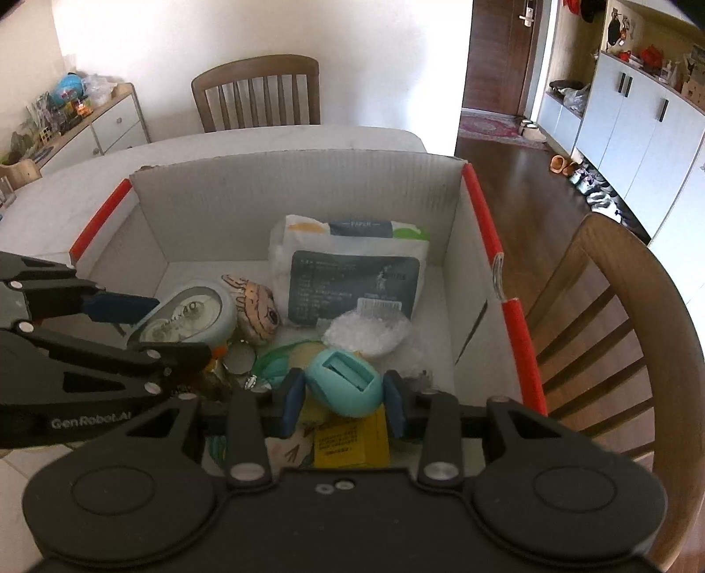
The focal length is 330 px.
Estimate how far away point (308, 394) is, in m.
0.16
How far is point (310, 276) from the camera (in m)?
0.23
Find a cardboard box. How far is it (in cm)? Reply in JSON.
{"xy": [291, 186], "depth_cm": 23.3}
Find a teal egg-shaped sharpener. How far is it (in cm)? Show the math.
Position in the image: (344, 383)
Edges: (313, 356), (376, 409)
Size in the image = sqrt((376 - 313)^2 + (409 - 356)^2) = 82 px
True size ≈ 3.6 cm
Distance from the camera = focal length * true size / size in the image = 330 * 3.6 / 82 = 14.5 cm
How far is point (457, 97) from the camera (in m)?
1.00
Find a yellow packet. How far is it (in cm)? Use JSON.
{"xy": [350, 436], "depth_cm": 15.5}
